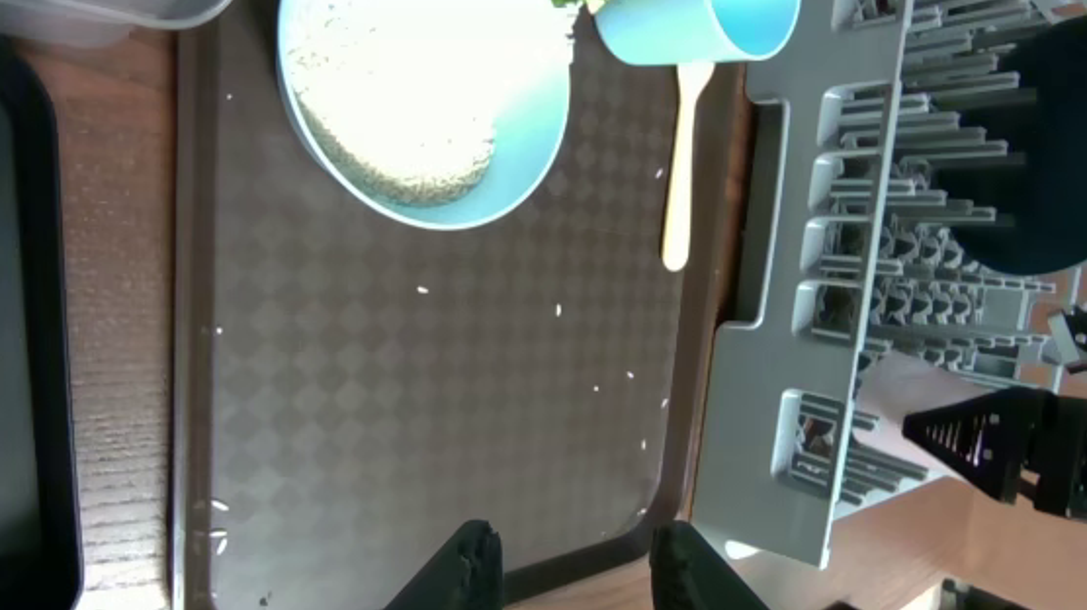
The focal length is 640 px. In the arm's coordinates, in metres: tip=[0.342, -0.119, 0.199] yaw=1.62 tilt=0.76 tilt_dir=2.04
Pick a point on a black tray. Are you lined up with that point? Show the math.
Black tray: at (8, 468)
Where the gripper would land if lowered vertically: (229, 345)
Gap right in the picture ≈ -0.070 m
Gap up in the picture ≈ -0.034 m
Picture right, in the arm's axes = (cos(yaw), sin(yaw)) = (cos(1.62), sin(1.62)) = (-0.049, 0.999)
Picture up, in the arm's axes = (-sin(yaw), cos(yaw)) = (-0.999, -0.049)
Move = gap right * picture right + gap up * picture up = -0.070 * (-0.049, 0.999) + (-0.034) * (-0.999, -0.049) = (0.037, -0.068) m
Target = tip + move = (0.342, -0.119) + (0.037, -0.068) = (0.379, -0.187) m
Length of the move = sqrt(0.037^2 + (-0.068)^2) = 0.077 m
Lined up (within 0.02 m)? 0.077 >= 0.02, so no
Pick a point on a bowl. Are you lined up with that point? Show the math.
Bowl: at (530, 124)
Where the gripper would land if lowered vertically: (229, 345)
Gap right in the picture ≈ 0.121 m
Gap up in the picture ≈ 0.090 m
Picture right, in the arm's axes = (cos(yaw), sin(yaw)) = (cos(1.62), sin(1.62)) = (-0.049, 0.999)
Picture up, in the arm's axes = (-sin(yaw), cos(yaw)) = (-0.999, -0.049)
Move = gap right * picture right + gap up * picture up = 0.121 * (-0.049, 0.999) + 0.090 * (-0.999, -0.049) = (-0.096, 0.116) m
Target = tip + move = (0.342, -0.119) + (-0.096, 0.116) = (0.246, -0.003) m
Length of the move = sqrt((-0.096)^2 + 0.116^2) = 0.151 m
Lined up (within 0.02 m)? 0.151 >= 0.02, so no
